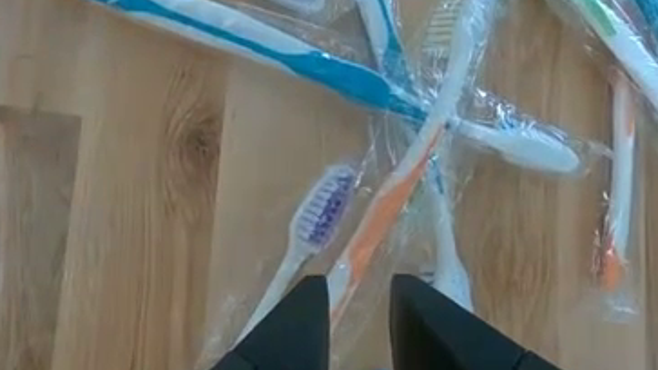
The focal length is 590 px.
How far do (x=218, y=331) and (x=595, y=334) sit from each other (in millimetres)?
146

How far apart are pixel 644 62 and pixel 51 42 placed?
220 mm

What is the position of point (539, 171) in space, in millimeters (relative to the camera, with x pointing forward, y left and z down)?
(229, -81, -5)

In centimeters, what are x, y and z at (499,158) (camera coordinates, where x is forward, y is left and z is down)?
(22.4, -6.4, -1.0)

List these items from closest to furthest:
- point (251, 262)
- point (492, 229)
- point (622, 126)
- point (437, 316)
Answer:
point (437, 316) < point (251, 262) < point (492, 229) < point (622, 126)

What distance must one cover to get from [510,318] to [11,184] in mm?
175

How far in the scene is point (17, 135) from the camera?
0.560 ft

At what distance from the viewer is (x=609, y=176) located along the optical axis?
0.788ft

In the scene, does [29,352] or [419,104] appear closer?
[29,352]

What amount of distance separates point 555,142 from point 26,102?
18.1 centimetres

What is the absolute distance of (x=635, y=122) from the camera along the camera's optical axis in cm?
24.3

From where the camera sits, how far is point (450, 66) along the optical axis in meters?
0.220

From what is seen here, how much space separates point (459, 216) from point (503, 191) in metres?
0.021

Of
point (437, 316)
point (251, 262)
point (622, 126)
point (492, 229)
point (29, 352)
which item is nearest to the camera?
point (437, 316)

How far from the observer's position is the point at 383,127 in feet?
0.688

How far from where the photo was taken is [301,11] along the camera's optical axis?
20.4cm

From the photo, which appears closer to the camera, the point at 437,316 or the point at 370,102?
the point at 437,316

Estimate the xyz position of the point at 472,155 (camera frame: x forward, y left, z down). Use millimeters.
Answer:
(221, -53, -11)

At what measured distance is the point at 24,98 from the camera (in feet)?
0.566

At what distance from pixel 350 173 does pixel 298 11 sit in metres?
0.059

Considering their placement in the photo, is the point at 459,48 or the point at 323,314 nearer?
the point at 323,314

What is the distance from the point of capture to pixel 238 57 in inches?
7.70

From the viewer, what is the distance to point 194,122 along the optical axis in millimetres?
188
